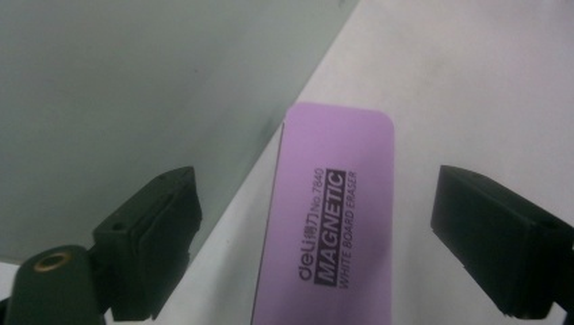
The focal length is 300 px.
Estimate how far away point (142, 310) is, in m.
0.064
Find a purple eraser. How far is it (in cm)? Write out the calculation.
Location: (324, 286)
Opposite edges: (269, 213), (391, 216)
Size in the image = sqrt((391 - 269)^2 + (216 - 213)^2) = 122 px
Actual size ≈ 5.0 cm
Depth = focal length * actual size / size in the image = 300 * 5.0 / 122 = 12.3 cm
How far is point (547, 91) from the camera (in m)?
0.177
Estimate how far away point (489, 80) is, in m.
0.179
